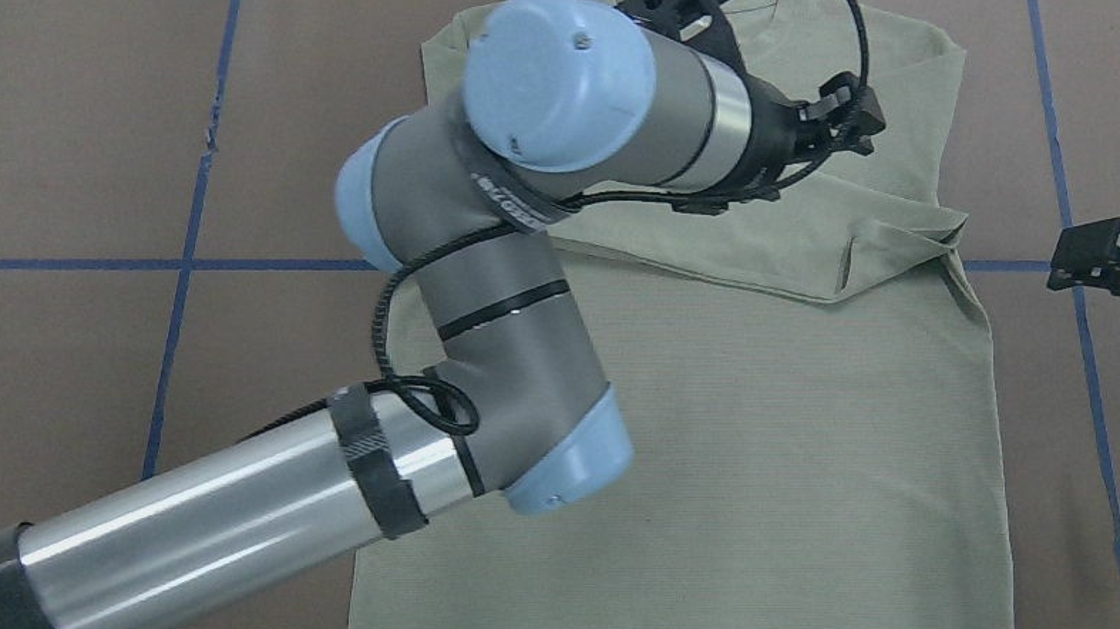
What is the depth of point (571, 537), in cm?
81.2
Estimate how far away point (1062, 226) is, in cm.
91.6
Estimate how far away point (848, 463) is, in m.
0.831
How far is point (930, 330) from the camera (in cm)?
87.5
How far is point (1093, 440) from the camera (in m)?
0.845
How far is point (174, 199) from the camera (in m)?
0.917
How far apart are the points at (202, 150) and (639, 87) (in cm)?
64.8
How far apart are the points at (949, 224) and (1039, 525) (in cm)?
27.5
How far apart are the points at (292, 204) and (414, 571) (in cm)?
36.1
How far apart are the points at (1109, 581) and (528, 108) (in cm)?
62.3
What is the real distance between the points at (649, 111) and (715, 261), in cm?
44.2
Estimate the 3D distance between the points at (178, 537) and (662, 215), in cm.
55.0
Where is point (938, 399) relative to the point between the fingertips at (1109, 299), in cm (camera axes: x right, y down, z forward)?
-8.7, 7.4, 13.2
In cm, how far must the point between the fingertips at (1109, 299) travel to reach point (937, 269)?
19.2
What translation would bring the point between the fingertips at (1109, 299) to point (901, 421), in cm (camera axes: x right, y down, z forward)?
-12.0, 9.4, 12.7
